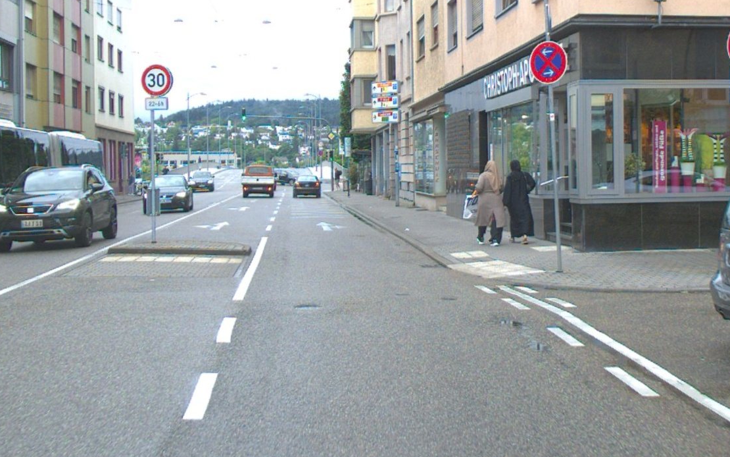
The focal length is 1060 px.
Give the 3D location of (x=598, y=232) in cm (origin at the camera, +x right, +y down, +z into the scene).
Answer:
(396, 8, 1782)

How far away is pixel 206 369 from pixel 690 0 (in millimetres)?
12545

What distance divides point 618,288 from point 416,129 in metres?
28.6

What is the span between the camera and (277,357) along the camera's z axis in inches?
341

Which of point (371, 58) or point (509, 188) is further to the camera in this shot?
point (371, 58)

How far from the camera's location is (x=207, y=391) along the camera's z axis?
745 centimetres

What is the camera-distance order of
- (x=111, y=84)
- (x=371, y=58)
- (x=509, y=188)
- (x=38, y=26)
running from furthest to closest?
(x=111, y=84) > (x=371, y=58) > (x=38, y=26) > (x=509, y=188)

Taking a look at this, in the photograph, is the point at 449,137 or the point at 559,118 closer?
the point at 559,118

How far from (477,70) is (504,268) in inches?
455

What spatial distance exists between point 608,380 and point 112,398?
3.43m

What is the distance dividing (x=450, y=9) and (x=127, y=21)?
174ft

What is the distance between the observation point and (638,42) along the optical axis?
17.6 m

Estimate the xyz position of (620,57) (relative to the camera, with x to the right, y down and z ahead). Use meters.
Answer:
(4.34, -2.75, 17.67)

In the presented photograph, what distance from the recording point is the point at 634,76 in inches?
696

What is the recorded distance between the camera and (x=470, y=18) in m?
28.9

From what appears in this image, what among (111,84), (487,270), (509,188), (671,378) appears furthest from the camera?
(111,84)

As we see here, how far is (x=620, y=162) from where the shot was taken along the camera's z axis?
17728 millimetres

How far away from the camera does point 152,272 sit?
1581 centimetres

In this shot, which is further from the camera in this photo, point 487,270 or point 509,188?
point 509,188

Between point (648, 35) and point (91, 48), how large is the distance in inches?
2090

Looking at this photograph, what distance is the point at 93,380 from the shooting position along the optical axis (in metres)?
7.90

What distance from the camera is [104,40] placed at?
70643 millimetres

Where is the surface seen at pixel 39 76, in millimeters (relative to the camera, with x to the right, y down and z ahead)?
(-15663, -7019, 52289)
